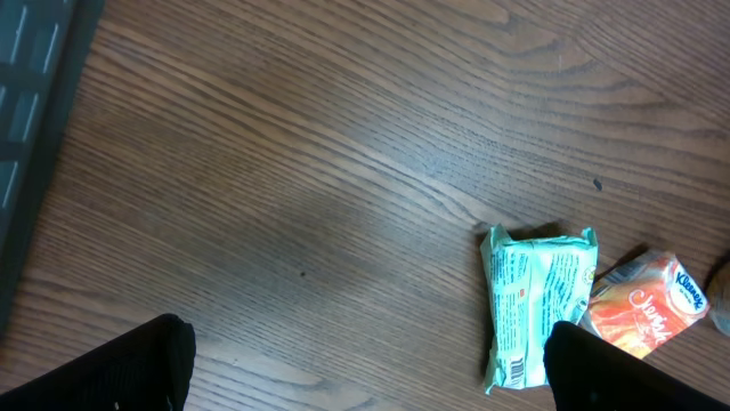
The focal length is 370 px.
- Depth reading at pixel (253, 83) (inches)?
- 9 inches
- Give the 3D distance separating pixel (253, 83) and pixel (80, 251). [inches]
- 6 inches
- How far does the camera sit from pixel (332, 216) (inches)?
- 10 inches
- Checking: how far is pixel (106, 104) from my camera right now (inches)?
- 9 inches
- what is distance of pixel (516, 296) to the camera
[inches]
- 9 inches
